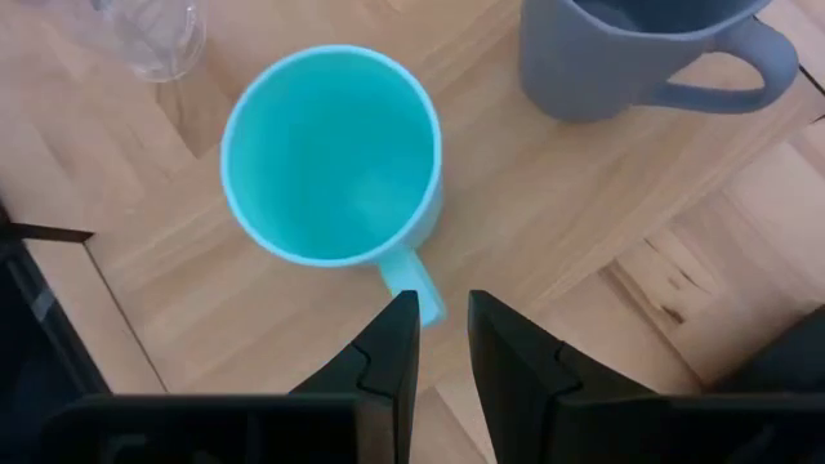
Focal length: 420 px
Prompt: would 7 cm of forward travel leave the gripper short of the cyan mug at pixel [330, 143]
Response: yes

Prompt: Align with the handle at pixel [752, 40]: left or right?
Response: right

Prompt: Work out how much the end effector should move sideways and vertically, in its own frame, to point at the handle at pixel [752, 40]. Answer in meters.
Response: right: 0.110 / up: 0.069

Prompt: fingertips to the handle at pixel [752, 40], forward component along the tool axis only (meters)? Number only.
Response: 0.067

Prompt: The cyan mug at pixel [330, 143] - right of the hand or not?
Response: no

